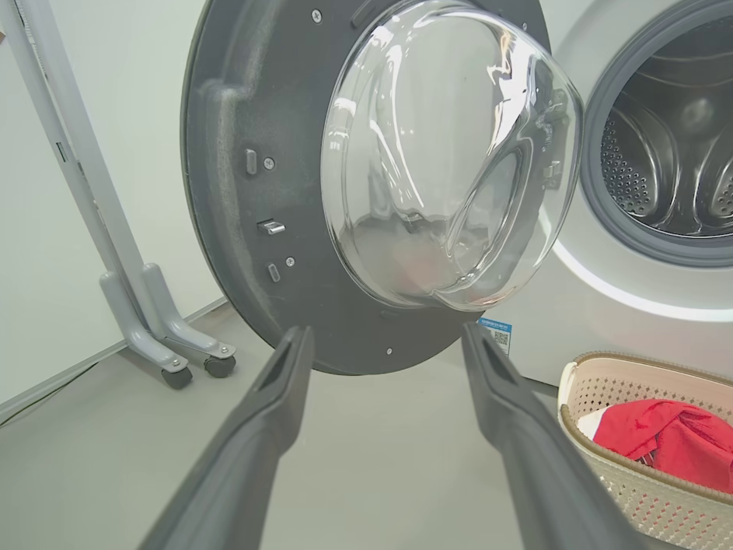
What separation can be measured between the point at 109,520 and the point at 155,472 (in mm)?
71

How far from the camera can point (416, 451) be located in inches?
22.92

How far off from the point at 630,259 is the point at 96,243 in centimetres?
86.3

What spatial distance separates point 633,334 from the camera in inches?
21.82

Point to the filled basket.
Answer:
[660, 494]

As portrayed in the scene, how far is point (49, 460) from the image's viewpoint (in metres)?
0.492

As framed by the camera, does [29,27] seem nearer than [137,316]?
Yes

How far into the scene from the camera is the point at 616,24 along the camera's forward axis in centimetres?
45.7

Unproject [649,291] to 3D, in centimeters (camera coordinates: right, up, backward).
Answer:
(41.5, -2.4, -53.7)

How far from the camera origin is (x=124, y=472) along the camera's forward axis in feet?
1.619

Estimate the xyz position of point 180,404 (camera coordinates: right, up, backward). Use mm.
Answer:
(-291, -205, -596)

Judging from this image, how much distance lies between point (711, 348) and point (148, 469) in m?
0.795

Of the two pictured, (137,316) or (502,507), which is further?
(137,316)

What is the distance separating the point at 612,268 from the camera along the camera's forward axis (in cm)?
55.4

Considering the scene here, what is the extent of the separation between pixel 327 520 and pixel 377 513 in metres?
0.067

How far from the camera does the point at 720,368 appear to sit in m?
0.503

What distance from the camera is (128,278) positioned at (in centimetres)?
69.3

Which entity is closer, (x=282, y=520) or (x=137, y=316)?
(x=282, y=520)
